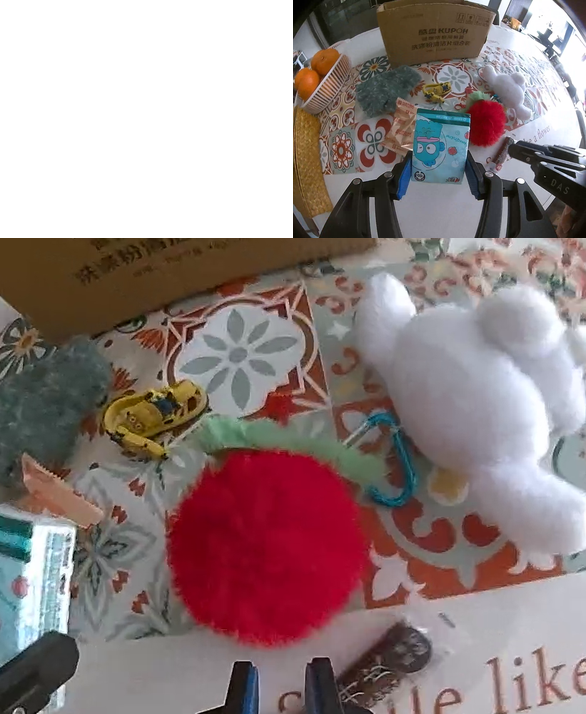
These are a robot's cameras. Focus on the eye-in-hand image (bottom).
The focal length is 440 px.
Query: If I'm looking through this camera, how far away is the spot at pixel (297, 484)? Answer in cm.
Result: Roughly 15.0 centimeters from the viewpoint.
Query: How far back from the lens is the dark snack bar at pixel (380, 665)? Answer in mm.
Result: It's about 159 millimeters away.
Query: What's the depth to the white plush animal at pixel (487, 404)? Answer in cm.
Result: Looks like 15.0 centimeters.
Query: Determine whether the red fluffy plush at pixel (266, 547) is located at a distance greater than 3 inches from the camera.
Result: Yes
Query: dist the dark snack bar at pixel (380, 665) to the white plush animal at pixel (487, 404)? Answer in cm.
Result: Around 10.8 centimeters, point to point.
